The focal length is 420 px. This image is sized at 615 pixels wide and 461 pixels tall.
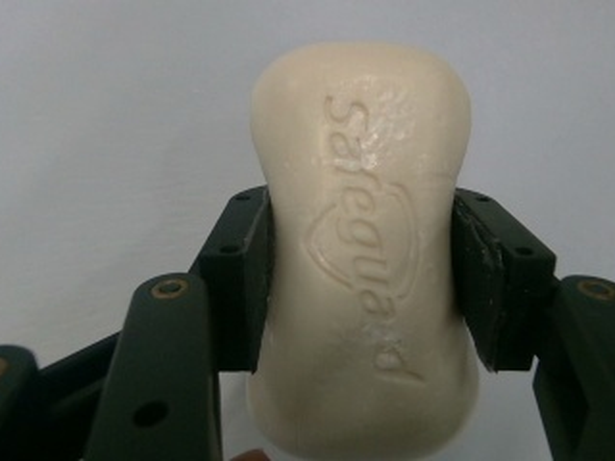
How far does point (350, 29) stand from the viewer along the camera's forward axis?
0.151 meters

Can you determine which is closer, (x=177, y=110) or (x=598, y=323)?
(x=598, y=323)

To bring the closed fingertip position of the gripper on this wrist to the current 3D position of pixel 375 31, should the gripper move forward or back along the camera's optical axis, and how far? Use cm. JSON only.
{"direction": "forward", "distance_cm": 4.4}

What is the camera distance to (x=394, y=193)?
82 millimetres

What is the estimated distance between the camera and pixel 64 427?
0.065 m

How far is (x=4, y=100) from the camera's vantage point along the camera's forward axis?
0.466ft

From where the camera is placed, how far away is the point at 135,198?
5.45 inches

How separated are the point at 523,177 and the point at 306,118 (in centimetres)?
10.0

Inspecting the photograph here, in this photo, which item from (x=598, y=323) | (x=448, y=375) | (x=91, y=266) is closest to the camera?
(x=598, y=323)

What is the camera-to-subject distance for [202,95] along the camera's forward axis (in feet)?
0.475

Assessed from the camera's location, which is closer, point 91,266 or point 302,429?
point 302,429

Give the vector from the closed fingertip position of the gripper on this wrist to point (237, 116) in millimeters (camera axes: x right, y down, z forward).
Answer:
(-35, -34, 37)

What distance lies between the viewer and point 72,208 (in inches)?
5.40

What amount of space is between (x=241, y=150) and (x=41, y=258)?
0.071 m

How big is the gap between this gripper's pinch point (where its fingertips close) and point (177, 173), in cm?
6.5

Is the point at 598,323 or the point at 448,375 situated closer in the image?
the point at 598,323

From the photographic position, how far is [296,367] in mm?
84

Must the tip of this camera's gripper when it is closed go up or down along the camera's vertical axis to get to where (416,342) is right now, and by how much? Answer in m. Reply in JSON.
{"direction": "down", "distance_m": 0.027}

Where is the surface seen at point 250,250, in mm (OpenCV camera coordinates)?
(-11, 4, 81)

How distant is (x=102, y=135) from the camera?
141mm

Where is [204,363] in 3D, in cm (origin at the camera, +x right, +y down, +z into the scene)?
(-1.4, 1.8, 5.8)

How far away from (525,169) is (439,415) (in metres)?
0.103

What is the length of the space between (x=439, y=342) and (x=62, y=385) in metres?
0.067

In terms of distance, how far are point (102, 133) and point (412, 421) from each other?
12.7cm

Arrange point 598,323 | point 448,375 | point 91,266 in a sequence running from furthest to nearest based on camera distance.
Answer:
point 91,266 > point 448,375 > point 598,323

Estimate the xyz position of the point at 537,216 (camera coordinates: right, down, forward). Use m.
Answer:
(0.082, -0.005, 0.144)

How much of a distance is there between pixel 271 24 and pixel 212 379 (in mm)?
132
